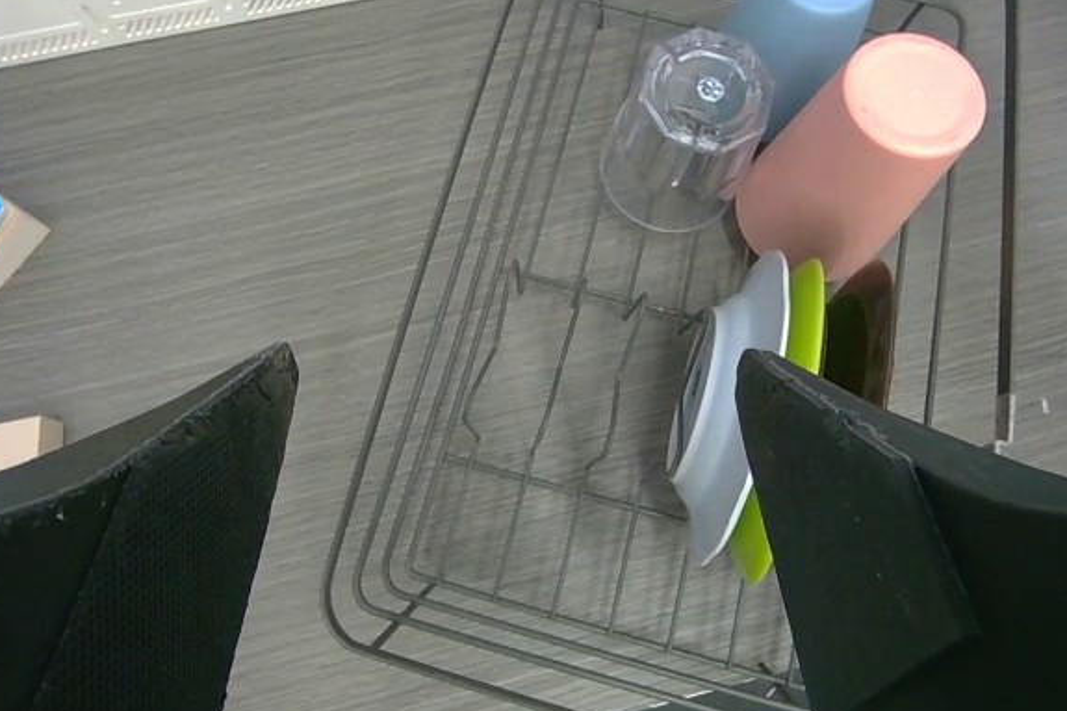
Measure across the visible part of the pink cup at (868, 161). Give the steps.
Physical size ≈ 6.8 cm
Opposite edges: (805, 107), (920, 205)
Apparent size = sqrt((920 - 805)^2 + (205 - 107)^2) = 151 px
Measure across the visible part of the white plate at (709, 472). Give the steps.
Physical size ≈ 13.3 cm
Opposite edges: (690, 546), (761, 257)
Apparent size = sqrt((761 - 690)^2 + (546 - 257)^2) = 298 px
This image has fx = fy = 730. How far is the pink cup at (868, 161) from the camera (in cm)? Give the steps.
Depth = focal length * physical size / apparent size = 730 * 6.8 / 151 = 32.9 cm
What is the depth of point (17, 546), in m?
0.068
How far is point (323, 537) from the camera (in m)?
0.388
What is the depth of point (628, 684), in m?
0.341
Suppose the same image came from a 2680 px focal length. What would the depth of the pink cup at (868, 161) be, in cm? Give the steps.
Depth = focal length * physical size / apparent size = 2680 * 6.8 / 151 = 120.7 cm
